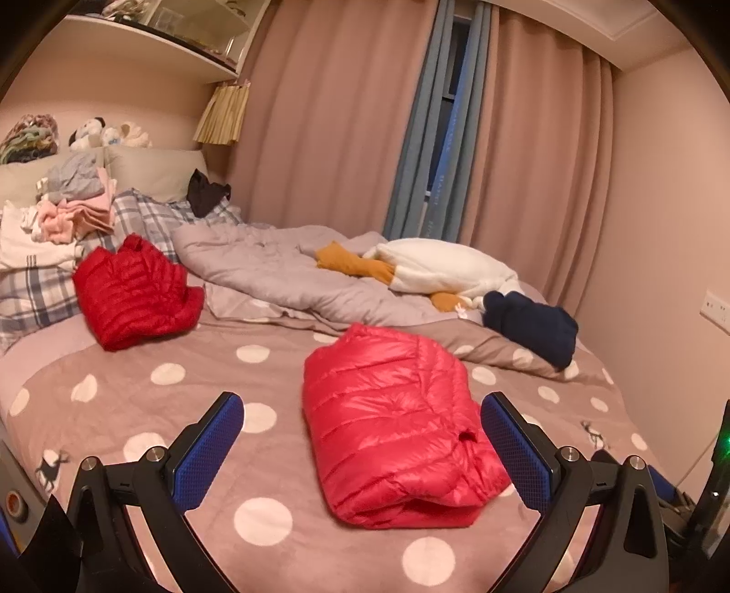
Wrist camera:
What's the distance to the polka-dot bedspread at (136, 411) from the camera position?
~299 millimetres
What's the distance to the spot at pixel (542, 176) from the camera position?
~1096 millimetres
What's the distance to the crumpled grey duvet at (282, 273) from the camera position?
~812 millimetres
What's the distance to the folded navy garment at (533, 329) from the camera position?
~651 millimetres
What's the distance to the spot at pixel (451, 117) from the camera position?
~1115 millimetres
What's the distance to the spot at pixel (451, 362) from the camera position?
~378 millimetres
